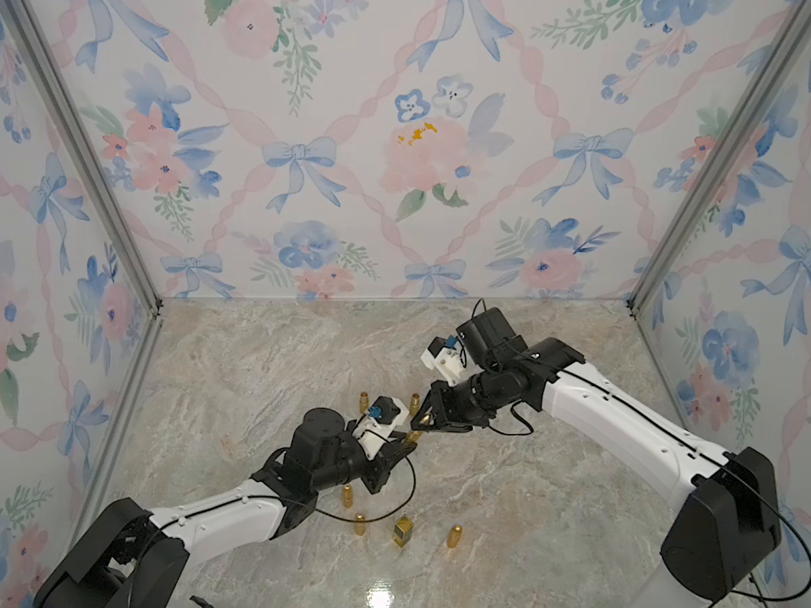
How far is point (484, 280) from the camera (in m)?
1.23
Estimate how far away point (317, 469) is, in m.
0.67
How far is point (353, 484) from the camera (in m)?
0.94
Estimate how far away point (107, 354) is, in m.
1.09
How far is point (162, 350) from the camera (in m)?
1.15
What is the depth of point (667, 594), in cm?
55.9
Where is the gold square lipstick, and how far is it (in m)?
(403, 528), 0.825 m
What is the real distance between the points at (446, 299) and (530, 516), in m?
0.56
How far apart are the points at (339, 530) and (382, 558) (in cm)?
8.6
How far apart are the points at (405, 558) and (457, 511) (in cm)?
12.7
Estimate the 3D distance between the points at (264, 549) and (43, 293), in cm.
57.1
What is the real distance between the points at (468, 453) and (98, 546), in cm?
68.6
